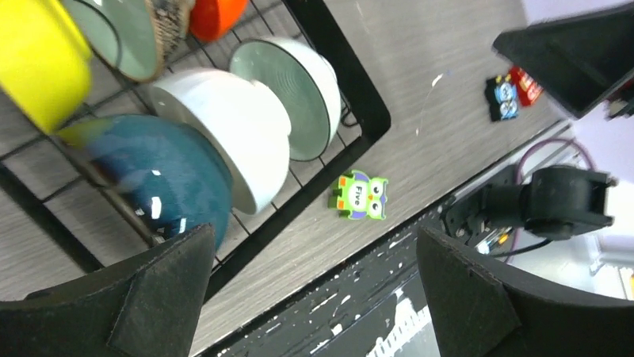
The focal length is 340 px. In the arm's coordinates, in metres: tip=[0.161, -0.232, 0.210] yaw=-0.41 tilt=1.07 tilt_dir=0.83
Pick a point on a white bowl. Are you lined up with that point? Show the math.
White bowl: at (227, 106)
Where the gripper would land if it went straight down: (209, 230)
Gap right in the picture ≈ -0.019 m (measured parallel to the ground, though from here the point appears right of the landing spot)
Gap up in the picture ≈ 0.077 m
Picture right, in the arm's axes = (cos(yaw), sin(yaw)) = (cos(-0.41), sin(-0.41)) = (0.917, -0.399)
Picture up, in the arm's axes = (-sin(yaw), cos(yaw)) = (0.399, 0.917)
Move = gap right × picture right + gap up × picture up = -0.019 × (0.917, -0.399) + 0.077 × (0.399, 0.917) = (0.013, 0.078) m
New position = tip + move = (0.161, -0.232) + (0.013, 0.078) = (0.174, -0.154) m
Distance to move = √(0.013² + 0.078²) = 0.079 m
Lined up (within 0.02 m)? 0.079 ≥ 0.02, so no
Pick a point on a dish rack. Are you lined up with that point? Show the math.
Dish rack: at (29, 168)
Where the gripper would land if it went straight down: (209, 230)
Gap right in the picture ≈ -0.135 m
Gap up in the picture ≈ 0.047 m
Picture right, in the arm's axes = (cos(yaw), sin(yaw)) = (cos(-0.41), sin(-0.41)) = (0.917, -0.399)
Picture up, in the arm's axes = (-sin(yaw), cos(yaw)) = (0.399, 0.917)
Move = gap right × picture right + gap up × picture up = -0.135 × (0.917, -0.399) + 0.047 × (0.399, 0.917) = (-0.105, 0.097) m
New position = tip + move = (0.161, -0.232) + (-0.105, 0.097) = (0.056, -0.135) m
Distance to move = √((-0.105)² + 0.097²) = 0.143 m
Lined up (within 0.02 m)? 0.143 ≥ 0.02, so no
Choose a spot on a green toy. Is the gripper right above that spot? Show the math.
Green toy: at (358, 198)
Where the gripper would land if it went straight down: (209, 230)
Gap right in the picture ≈ 0.157 m
Gap up in the picture ≈ 0.035 m
Picture right, in the arm's axes = (cos(yaw), sin(yaw)) = (cos(-0.41), sin(-0.41)) = (0.917, -0.399)
Picture up, in the arm's axes = (-sin(yaw), cos(yaw)) = (0.399, 0.917)
Move = gap right × picture right + gap up × picture up = 0.157 × (0.917, -0.399) + 0.035 × (0.399, 0.917) = (0.158, -0.031) m
New position = tip + move = (0.161, -0.232) + (0.158, -0.031) = (0.319, -0.263) m
Distance to move = √(0.158² + (-0.031)²) = 0.161 m
Lined up (within 0.02 m)? 0.161 ≥ 0.02, so no
